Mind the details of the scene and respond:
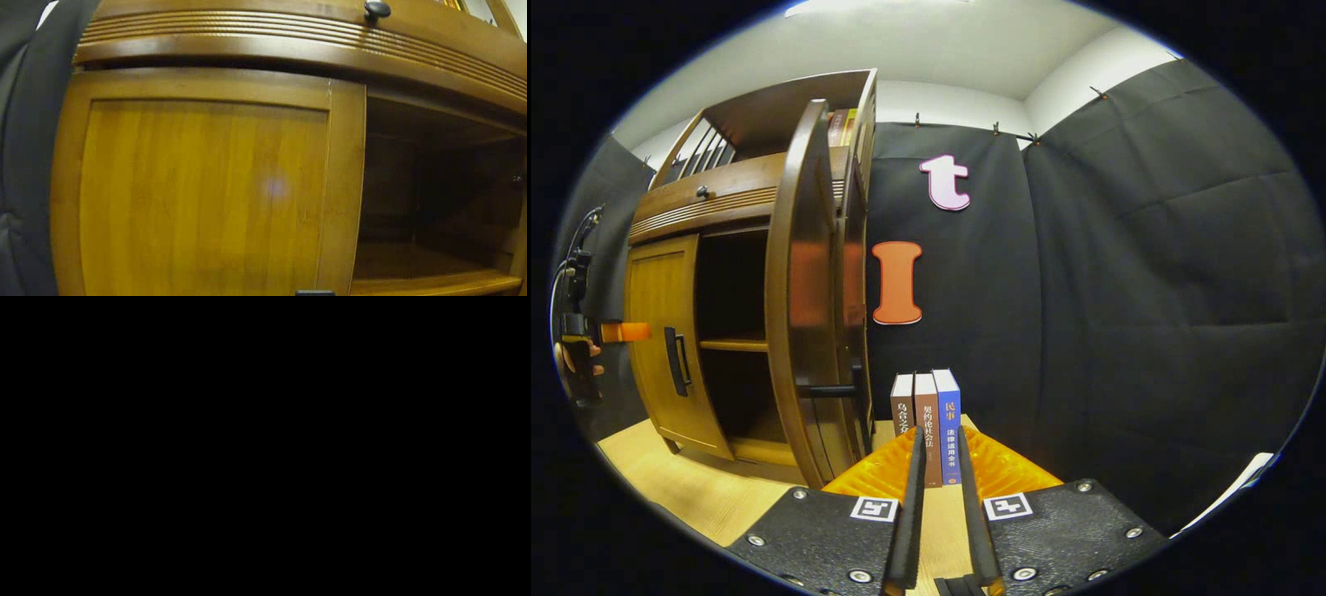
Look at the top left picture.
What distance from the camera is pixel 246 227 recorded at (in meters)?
0.224

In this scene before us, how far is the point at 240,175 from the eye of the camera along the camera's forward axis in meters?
0.229

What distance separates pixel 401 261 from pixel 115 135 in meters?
0.433

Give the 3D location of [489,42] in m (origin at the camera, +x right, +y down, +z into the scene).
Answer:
(0.282, -0.173, 0.258)

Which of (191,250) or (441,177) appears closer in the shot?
(191,250)

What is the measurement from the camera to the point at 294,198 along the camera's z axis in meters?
0.230

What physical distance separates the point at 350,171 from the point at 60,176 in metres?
0.264

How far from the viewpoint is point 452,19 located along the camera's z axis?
0.262 meters

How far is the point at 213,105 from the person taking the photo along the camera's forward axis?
23.4 cm

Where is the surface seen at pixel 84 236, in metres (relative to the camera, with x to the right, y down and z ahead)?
(-0.165, 0.083, 0.211)

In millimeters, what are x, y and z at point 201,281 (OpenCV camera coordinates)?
(-55, 127, 215)

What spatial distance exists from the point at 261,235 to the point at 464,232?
395mm

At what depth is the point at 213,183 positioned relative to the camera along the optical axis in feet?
0.745

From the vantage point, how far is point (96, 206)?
0.216 metres

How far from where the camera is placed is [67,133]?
8.75 inches

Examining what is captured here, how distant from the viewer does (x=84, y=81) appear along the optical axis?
0.229 meters

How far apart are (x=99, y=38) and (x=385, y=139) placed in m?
0.556

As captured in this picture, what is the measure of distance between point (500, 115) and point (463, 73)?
7.8 centimetres

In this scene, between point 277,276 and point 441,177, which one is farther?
point 441,177

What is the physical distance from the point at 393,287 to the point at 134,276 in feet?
0.913
